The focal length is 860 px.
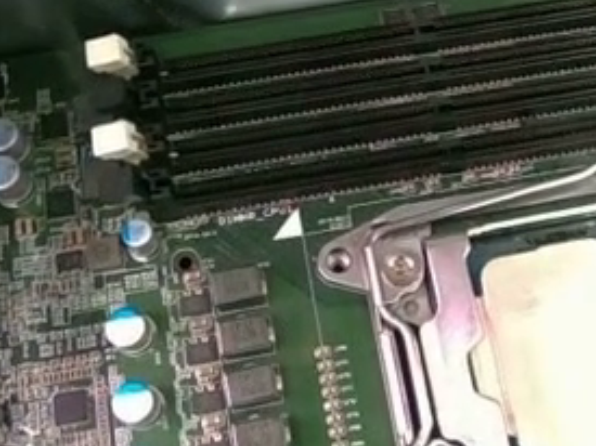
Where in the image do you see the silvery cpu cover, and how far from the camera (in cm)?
(408, 332), 17.4 cm

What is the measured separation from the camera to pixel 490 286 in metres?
0.174

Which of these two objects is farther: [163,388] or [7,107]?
[7,107]

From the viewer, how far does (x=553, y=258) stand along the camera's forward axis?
0.571ft

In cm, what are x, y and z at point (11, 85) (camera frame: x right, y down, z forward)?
(-6.5, -3.2, 20.2)

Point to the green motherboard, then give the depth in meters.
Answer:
(226, 332), 0.174 meters

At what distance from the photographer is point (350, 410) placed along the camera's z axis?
0.175 m

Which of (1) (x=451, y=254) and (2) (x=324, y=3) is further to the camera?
(2) (x=324, y=3)

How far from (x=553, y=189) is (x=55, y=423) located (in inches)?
4.53

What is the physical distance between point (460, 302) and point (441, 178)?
3.0 centimetres

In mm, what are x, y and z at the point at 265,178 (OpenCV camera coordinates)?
(-7, -10, 188)

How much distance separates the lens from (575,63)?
7.64 inches

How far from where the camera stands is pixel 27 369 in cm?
18.1

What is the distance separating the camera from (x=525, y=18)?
19.7 cm

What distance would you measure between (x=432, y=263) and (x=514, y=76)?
0.166 feet

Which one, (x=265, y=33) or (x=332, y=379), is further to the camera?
(x=265, y=33)

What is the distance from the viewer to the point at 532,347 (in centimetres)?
16.9

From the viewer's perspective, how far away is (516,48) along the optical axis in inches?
7.68

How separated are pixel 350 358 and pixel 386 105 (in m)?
0.058
